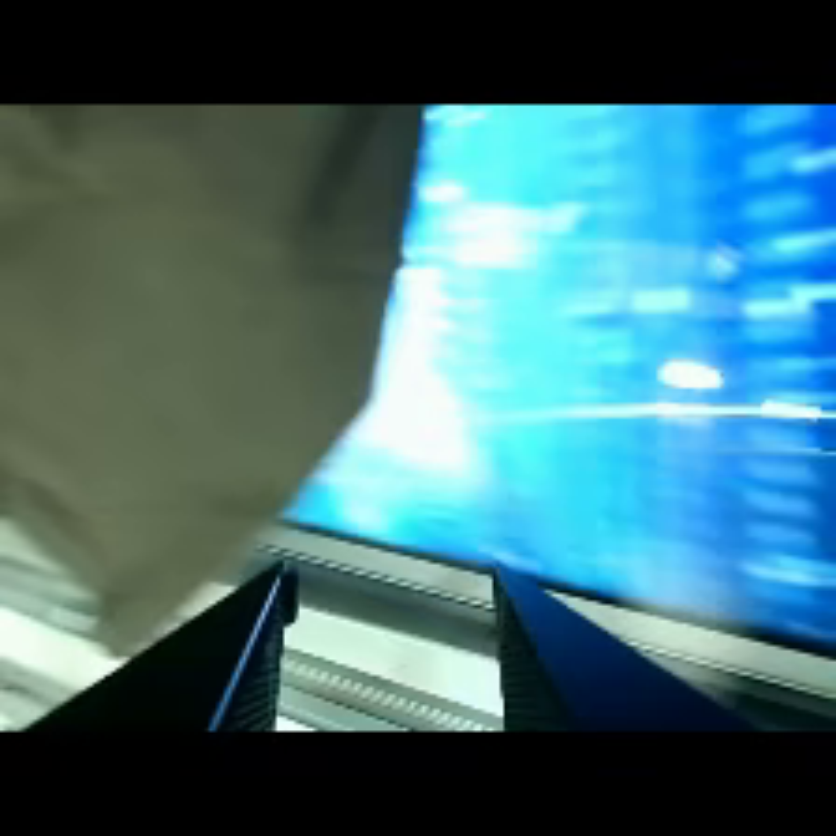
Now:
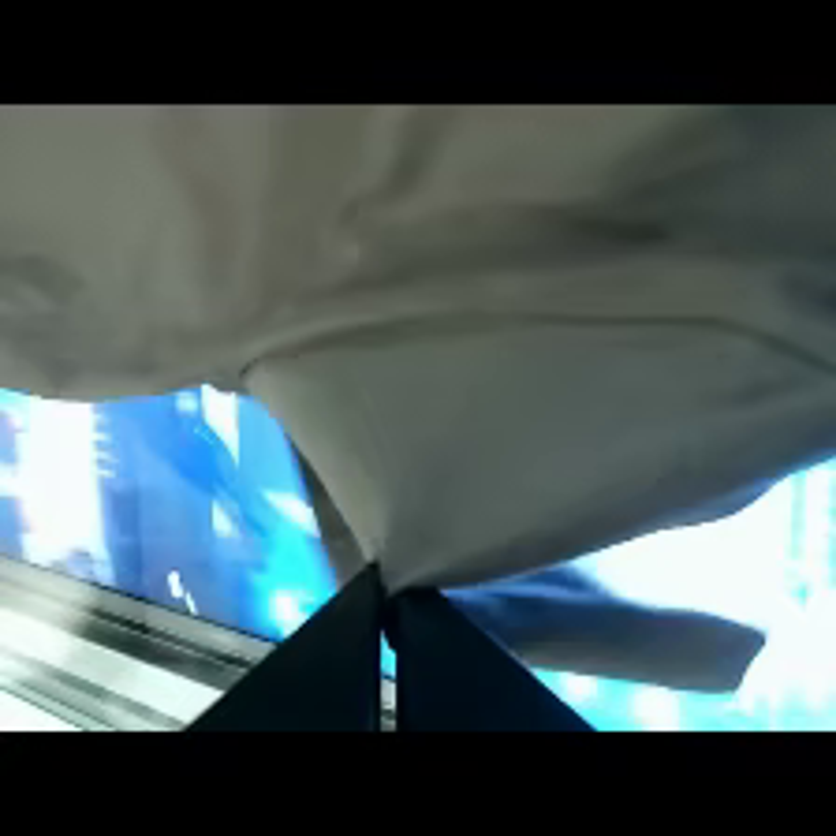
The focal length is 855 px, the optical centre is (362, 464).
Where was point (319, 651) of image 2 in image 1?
on the gripper
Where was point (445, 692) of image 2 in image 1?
on the gripper
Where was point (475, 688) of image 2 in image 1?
on the gripper
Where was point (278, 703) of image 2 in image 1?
on the gripper
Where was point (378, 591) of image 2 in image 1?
on the gripper
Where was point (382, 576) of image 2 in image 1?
on the gripper
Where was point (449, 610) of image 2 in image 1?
on the gripper
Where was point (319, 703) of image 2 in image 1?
on the gripper
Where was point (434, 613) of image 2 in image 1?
on the gripper
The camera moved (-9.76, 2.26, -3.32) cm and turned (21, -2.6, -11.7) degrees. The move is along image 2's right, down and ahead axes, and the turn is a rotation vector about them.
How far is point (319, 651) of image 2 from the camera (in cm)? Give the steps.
Match in image 1: it moves with the camera, so can't triangulate
Depth by eye ≈ 15.2 cm
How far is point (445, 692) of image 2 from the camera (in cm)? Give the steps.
Match in image 1: it moves with the camera, so can't triangulate
Depth by eye ≈ 13.2 cm
